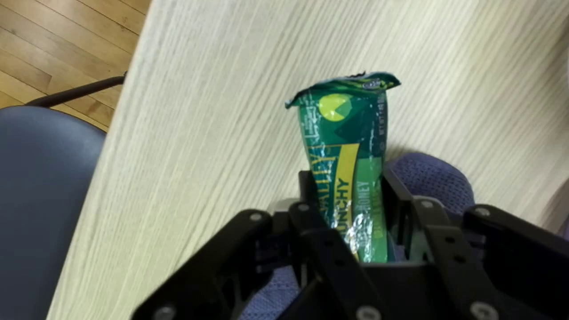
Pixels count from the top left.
**Question:** Distance from pixel 54,134 to pixel 64,17? Give it in m. Roughly is fine. Reply in plain English.
**Answer:** Just about 0.50 m.

**Question:** Camera distance of pixel 64,17? Give it in m. Roughly is fine. Reply in plain English.
**Answer:** Roughly 0.87 m.

**Question:** Estimate how far from the lens pixel 167,128 is. Give it in m. Roughly is fine. Reply in plain English.
**Answer:** Looks like 0.28 m.

**Question:** Who is nearer to the camera, pixel 326,33 or pixel 319,107? Reply in plain English.
**Answer:** Pixel 319,107 is closest.

**Question:** the depth at pixel 474,176? Give it in m. Roughly is fine. Reply in plain English.
**Answer:** Depth: 0.29 m.

**Question:** Tell me the distance from the viewpoint to pixel 54,134. Give it in m. Roughly is fine. Reply in plain English.
**Answer:** Somewhere near 0.55 m.

**Question:** How far is it from pixel 450,181 over to pixel 474,176? Give it in m. Roughly is fine. Reply in plain English.
**Answer:** 0.05 m

